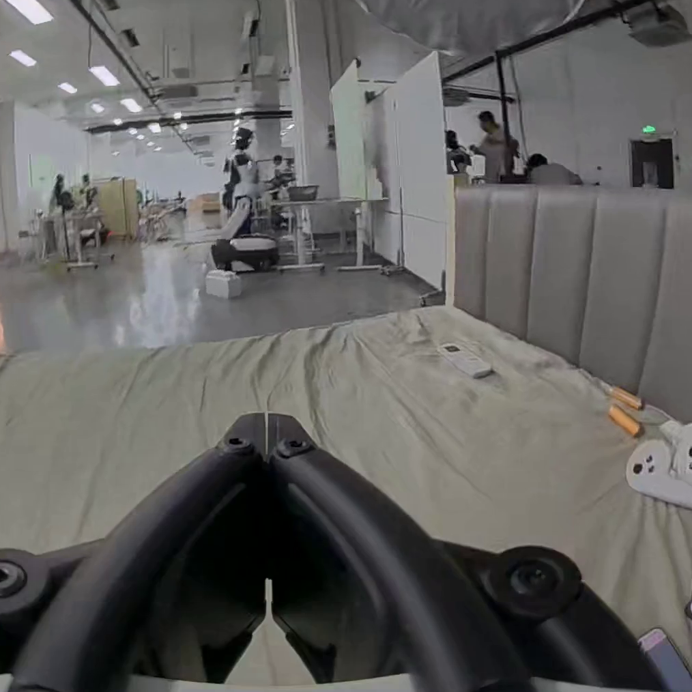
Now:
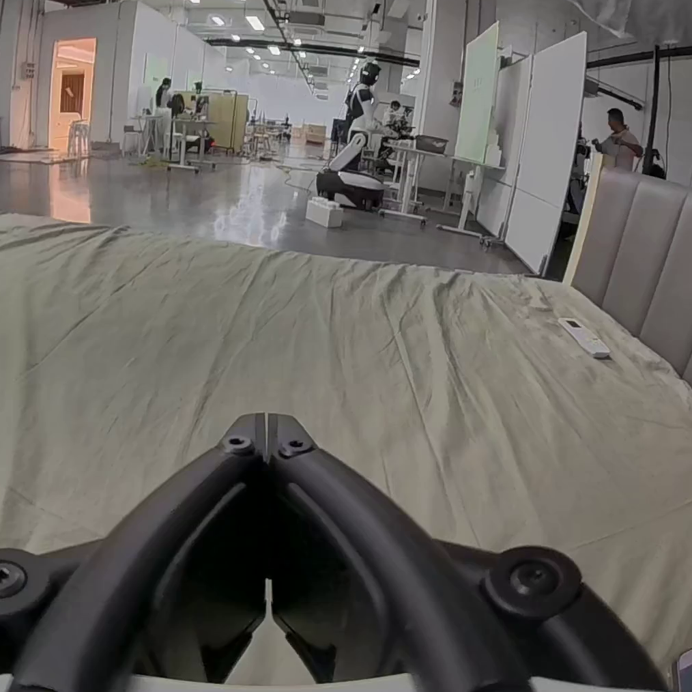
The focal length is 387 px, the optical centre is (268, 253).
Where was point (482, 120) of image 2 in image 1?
[357, 157]
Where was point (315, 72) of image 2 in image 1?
[199, 142]
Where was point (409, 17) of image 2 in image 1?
[277, 71]
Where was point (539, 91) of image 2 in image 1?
[404, 117]
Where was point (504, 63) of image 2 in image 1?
[369, 97]
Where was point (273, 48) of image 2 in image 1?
[153, 126]
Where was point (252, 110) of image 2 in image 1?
[143, 192]
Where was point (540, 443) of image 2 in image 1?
[410, 490]
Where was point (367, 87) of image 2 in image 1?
[242, 151]
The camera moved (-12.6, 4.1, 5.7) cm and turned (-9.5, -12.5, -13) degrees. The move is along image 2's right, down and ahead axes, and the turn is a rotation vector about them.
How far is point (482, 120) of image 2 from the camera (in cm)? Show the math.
In image 1: (357, 157)
Lens distortion: too large to triangulate
Depth ≈ 330.1 cm
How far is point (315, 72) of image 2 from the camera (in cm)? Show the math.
In image 1: (199, 142)
Lens distortion: too large to triangulate
Depth ≈ 667.5 cm
